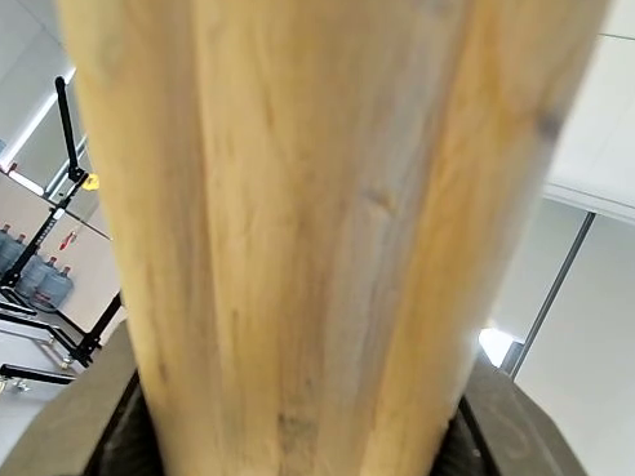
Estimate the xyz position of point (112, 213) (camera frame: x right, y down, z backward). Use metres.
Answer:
(-0.025, -0.003, -0.047)

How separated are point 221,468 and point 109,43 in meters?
0.058

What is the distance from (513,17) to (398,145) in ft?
0.047

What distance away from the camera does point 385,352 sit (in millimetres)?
51

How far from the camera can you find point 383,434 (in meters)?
0.056

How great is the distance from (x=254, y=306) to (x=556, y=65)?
4.0 centimetres

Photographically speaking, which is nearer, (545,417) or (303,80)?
(303,80)

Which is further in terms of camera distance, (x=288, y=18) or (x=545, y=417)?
(x=545, y=417)

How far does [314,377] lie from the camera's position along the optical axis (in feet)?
0.168

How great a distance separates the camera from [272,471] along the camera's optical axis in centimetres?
5.8

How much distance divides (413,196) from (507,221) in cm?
1.2

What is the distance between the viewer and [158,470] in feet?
0.203

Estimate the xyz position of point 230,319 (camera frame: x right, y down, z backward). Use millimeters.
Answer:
(-11, 10, -49)

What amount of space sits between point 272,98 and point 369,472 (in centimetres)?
5.5

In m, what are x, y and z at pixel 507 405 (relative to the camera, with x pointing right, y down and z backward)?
(0.029, 0.026, -0.060)

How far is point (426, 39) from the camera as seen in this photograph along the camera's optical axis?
0.122ft

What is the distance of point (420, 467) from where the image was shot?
60 millimetres

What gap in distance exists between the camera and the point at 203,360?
0.169 ft

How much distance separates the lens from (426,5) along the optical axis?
0.036 m

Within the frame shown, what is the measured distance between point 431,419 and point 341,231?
34 mm
